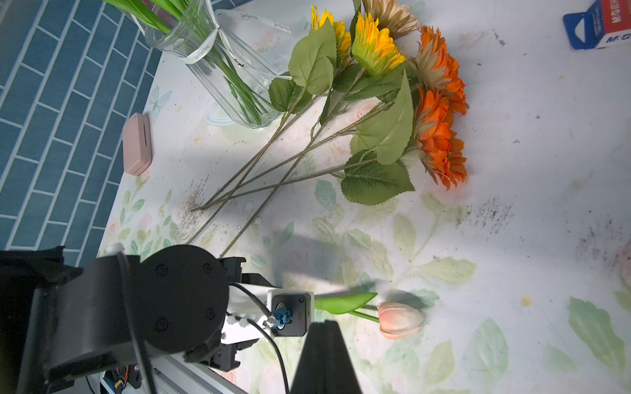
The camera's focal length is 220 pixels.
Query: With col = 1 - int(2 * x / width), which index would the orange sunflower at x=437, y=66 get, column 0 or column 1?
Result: column 0
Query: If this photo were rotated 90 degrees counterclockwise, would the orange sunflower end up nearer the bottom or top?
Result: top
